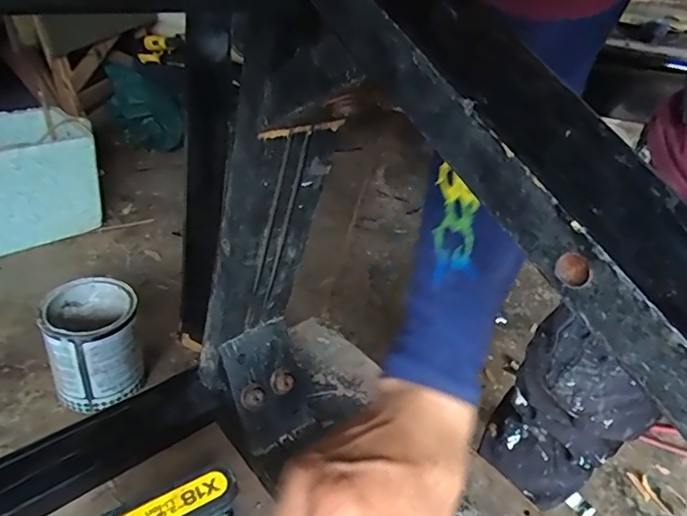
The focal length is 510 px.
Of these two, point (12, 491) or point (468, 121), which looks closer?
point (468, 121)

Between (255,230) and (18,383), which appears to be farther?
(18,383)

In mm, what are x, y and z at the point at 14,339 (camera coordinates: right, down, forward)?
(-724, 180, 1120)

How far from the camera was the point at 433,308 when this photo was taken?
312 millimetres

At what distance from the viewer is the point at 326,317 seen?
4.411ft

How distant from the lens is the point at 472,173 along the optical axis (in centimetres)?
17.9

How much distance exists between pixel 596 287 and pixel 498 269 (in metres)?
0.163

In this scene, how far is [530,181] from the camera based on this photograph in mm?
163

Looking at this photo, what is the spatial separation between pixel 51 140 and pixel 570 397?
1404 millimetres

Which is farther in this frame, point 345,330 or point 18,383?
point 345,330

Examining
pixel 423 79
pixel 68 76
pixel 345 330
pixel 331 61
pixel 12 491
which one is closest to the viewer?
pixel 423 79

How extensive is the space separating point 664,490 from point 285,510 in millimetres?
1024

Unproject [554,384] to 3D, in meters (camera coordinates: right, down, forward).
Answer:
(0.221, 0.133, 0.532)

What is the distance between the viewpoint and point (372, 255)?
5.096 feet

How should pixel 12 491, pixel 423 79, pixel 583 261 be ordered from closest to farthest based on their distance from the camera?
pixel 583 261 < pixel 423 79 < pixel 12 491

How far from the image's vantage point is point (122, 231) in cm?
151.8

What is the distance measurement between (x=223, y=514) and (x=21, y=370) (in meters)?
0.938

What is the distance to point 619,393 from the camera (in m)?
0.506

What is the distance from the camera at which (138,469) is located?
0.430m

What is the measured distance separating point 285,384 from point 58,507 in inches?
7.71

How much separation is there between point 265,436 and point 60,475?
0.158 metres

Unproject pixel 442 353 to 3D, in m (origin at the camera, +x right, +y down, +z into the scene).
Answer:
(0.059, 0.057, 0.304)

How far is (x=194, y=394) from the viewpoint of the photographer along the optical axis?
458mm
